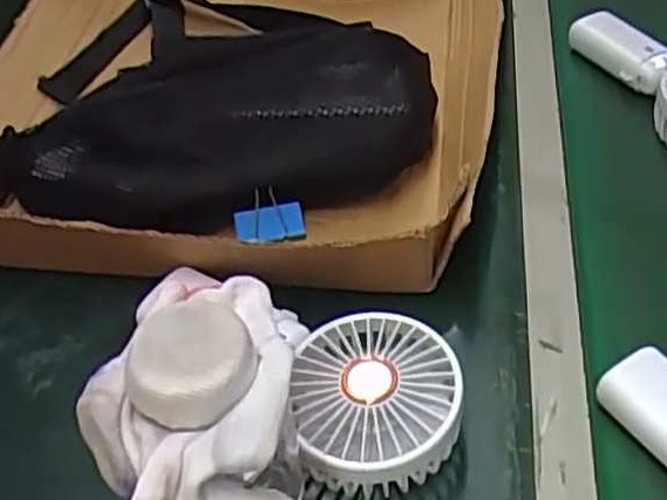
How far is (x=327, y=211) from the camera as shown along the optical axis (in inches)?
20.32

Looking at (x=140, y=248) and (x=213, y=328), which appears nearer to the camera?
(x=213, y=328)

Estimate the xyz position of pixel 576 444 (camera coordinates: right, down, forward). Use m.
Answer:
(0.127, 0.102, 0.420)

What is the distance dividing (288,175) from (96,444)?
24.1 cm

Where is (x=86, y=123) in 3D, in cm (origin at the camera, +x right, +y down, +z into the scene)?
(-14.5, -7.5, 49.1)

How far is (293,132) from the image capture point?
508mm

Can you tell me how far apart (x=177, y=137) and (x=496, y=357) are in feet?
0.741

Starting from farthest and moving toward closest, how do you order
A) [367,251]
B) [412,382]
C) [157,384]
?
[367,251] → [412,382] → [157,384]

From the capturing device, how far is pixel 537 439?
0.424 meters

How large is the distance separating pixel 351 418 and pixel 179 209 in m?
0.175

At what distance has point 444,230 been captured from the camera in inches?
17.35

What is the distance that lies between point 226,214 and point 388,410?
173 millimetres

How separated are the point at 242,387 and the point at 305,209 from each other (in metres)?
0.226

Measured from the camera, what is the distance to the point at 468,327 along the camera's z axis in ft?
1.548

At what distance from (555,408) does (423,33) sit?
1.230 feet

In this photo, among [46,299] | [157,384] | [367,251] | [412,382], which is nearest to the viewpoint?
[157,384]

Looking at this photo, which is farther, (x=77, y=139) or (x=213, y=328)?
(x=77, y=139)

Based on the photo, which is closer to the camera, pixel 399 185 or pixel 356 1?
pixel 399 185

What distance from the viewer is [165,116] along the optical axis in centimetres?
48.8

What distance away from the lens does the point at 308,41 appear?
1.762ft

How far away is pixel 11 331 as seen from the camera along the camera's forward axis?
0.474m

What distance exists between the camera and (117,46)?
25.28 inches

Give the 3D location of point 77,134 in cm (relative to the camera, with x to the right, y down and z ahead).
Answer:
(-15.1, -6.9, 49.3)
